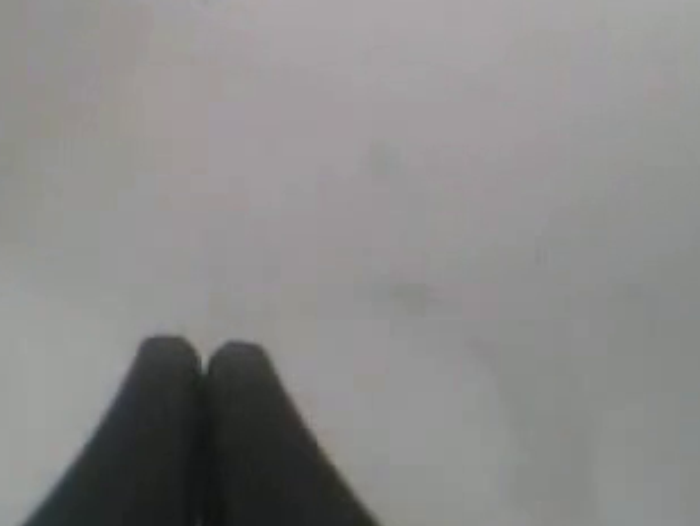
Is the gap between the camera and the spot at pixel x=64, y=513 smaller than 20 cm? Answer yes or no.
yes
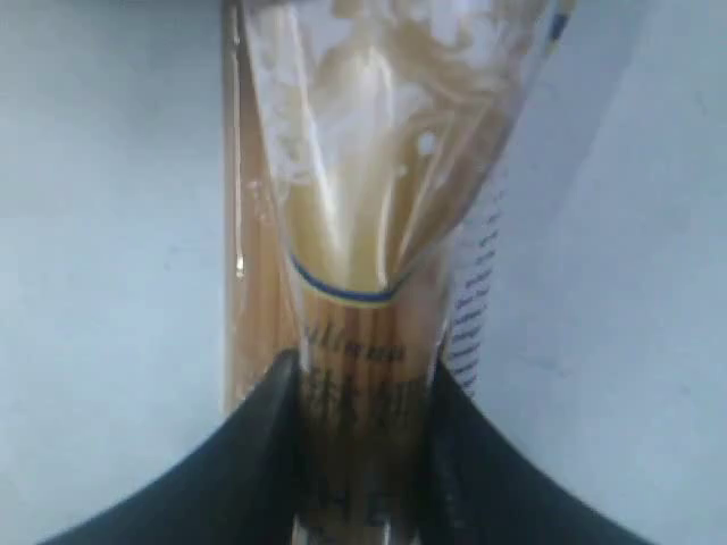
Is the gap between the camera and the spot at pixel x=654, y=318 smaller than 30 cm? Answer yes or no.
yes
